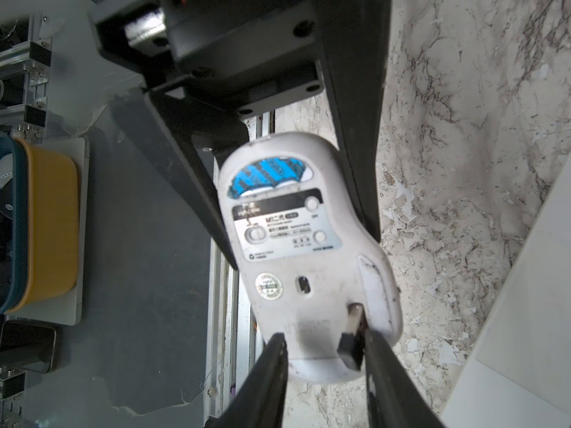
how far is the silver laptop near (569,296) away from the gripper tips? 27.1 centimeters
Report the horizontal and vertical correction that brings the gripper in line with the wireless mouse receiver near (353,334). 1.1 centimeters right, 1.5 centimeters up
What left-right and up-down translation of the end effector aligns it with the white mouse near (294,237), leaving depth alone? 1.0 centimeters left, 3.9 centimeters up
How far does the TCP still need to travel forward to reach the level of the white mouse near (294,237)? 1.6 centimeters
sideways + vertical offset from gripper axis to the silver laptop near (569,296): 23.5 centimeters right, 8.0 centimeters down
